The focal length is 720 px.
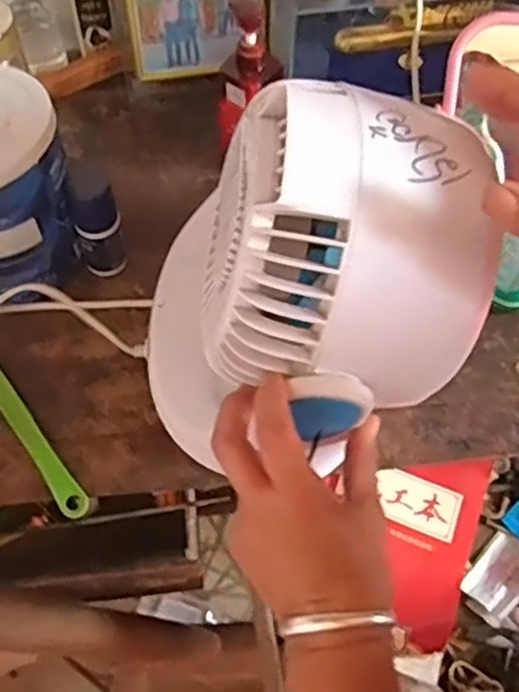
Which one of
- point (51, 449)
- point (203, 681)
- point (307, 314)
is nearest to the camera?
point (307, 314)

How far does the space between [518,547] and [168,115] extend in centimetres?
55.4

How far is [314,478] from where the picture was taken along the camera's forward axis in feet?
1.276

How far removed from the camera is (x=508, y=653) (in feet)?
2.125

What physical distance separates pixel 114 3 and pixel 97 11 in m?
0.020

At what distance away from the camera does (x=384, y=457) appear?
599 millimetres

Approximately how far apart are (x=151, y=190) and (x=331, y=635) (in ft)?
1.542

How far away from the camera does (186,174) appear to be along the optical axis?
729 mm

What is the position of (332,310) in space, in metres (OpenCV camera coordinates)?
(0.038, -0.019, 0.376)

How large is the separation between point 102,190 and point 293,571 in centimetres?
35.1

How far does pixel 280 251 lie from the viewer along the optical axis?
1.239ft

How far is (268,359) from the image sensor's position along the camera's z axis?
404 mm

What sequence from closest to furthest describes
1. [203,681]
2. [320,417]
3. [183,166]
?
[320,417] → [183,166] → [203,681]

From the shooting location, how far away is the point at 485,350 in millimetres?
646

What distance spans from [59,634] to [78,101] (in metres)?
0.522

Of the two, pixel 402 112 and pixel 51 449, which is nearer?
pixel 402 112

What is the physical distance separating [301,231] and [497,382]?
32.3cm

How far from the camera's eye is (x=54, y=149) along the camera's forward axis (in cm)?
54.7

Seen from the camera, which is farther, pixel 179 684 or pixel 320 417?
pixel 179 684

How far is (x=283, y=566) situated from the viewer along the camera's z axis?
0.394 meters

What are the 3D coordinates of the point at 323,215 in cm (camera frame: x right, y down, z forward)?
(3.3, -6.7, 36.5)

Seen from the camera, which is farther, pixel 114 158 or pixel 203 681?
pixel 203 681

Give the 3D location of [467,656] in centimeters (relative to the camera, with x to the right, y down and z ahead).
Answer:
(17.6, 26.3, 64.8)
